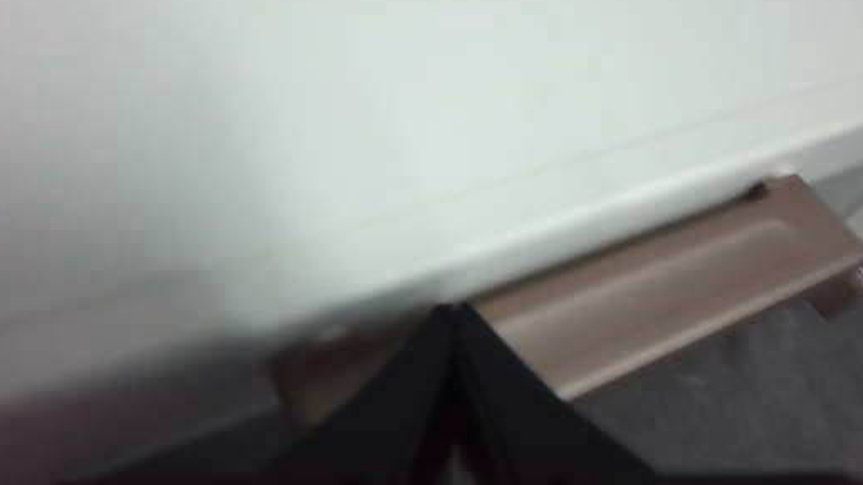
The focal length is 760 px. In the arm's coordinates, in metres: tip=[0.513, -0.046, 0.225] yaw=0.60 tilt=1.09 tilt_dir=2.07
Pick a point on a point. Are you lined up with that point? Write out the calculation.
Point: at (447, 319)
Spot straight below the gripper: (453, 373)
Error right in the picture ≈ -0.003 m
Error up in the picture ≈ 0.004 m
Picture right, in the arm's axes = (cos(yaw), sin(yaw)) = (cos(0.60), sin(0.60)) = (0.825, 0.565)
Picture up, in the arm's axes = (-sin(yaw), cos(yaw)) = (-0.565, 0.825)
Move = error right × picture right + error up × picture up = -0.003 × (0.825, 0.565) + 0.004 × (-0.565, 0.825) = (-0.005, 0.002) m
New position = tip + move = (0.513, -0.046) + (-0.005, 0.002) = (0.508, -0.044) m
Length of the move = √((-0.005)² + 0.002²) = 0.005 m
Lined up (within 0.02 m)? 0.005 < 0.02, so yes
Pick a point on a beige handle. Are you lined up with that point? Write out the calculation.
Beige handle: at (677, 286)
Spot straight below the gripper: (453, 373)
Error right in the picture ≈ 0.050 m
Error up in the picture ≈ 0.031 m
Picture right, in the arm's axes = (cos(yaw), sin(yaw)) = (cos(0.60), sin(0.60)) = (0.825, 0.565)
Picture up, in the arm's axes = (-sin(yaw), cos(yaw)) = (-0.565, 0.825)
Move = error right × picture right + error up × picture up = 0.050 × (0.825, 0.565) + 0.031 × (-0.565, 0.825) = (0.024, 0.054) m
New position = tip + move = (0.513, -0.046) + (0.024, 0.054) = (0.537, 0.008) m
Length of the move = √(0.024² + 0.054²) = 0.059 m
Lined up (within 0.02 m)? 0.059 ≥ 0.02, so no
